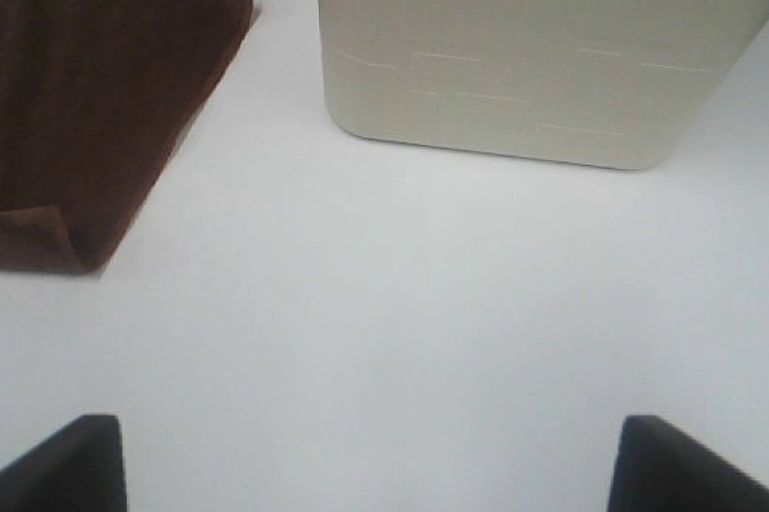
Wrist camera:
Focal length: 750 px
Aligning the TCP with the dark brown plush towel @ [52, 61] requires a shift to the left.
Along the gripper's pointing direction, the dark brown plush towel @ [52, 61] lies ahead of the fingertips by 40 cm.
